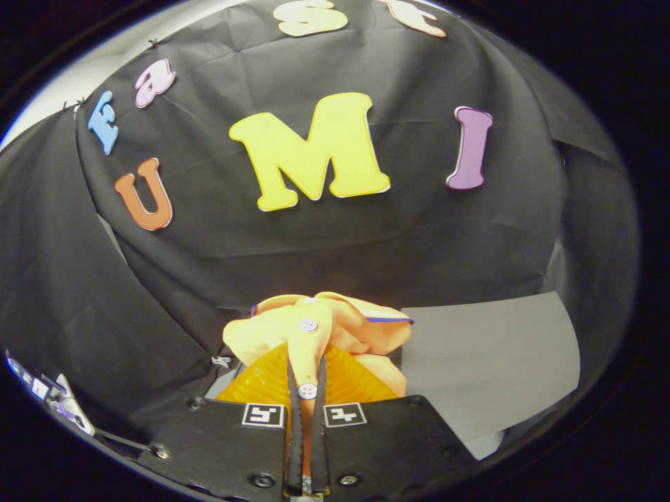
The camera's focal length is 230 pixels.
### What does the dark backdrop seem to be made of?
It seems to be made of fabric, as it has creases and folds.

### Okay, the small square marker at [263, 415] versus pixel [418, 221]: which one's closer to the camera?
The small square marker at [263, 415].

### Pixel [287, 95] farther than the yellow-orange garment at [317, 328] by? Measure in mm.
~291 mm.

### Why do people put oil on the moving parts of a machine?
Oil reduces friction, so the parts move smoothly and wear out more slowly.

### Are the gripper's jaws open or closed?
They look closed, or nearly so, with cloth pinched between them.

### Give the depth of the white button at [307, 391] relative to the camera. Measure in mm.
~85 mm.

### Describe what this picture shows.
A gripper holds a piece of yellow-orange clothing in front of a black backdrop decorated with colourful letters.

